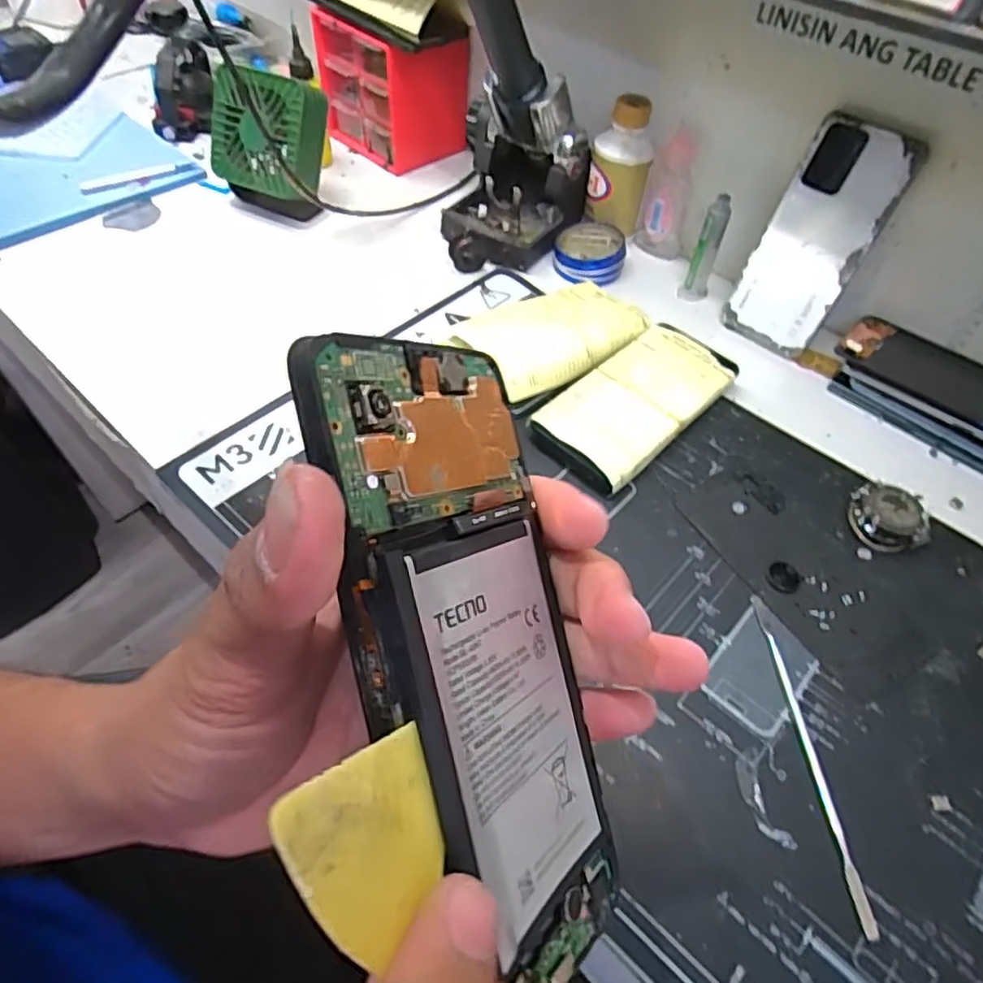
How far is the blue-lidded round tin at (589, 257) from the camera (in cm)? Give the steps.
Opposite edges: (552, 253), (626, 253)
True span ≈ 6.7 cm
Apparent span = 626 − 552 = 74 px
Focal length ≈ 640 px
Depth = focal length × true span / apparent span = 640 × 6.7 / 74 = 57.9 cm
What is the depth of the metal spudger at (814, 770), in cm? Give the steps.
Opposite edges: (753, 600), (875, 943)
True span ≈ 18.8 cm
Apparent span = √((875 − 753)² + (943 − 600)²) = 364 px
Depth = focal length × true span / apparent span = 640 × 18.8 / 364 = 33.1 cm
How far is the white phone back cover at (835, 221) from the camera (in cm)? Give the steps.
Opposite edges: (882, 127), (760, 343)
True span ≈ 19.0 cm
Apparent span = √((882 − 760)² + (343 − 127)²) = 248 px
Depth = focal length × true span / apparent span = 640 × 19.0 / 248 = 49.0 cm
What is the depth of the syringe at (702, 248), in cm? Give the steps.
Opposite edges: (728, 194), (688, 301)
True span ≈ 9.6 cm
Apparent span = √((728 − 688)² + (301 − 194)²) = 114 px
Depth = focal length × true span / apparent span = 640 × 9.6 / 114 = 53.9 cm
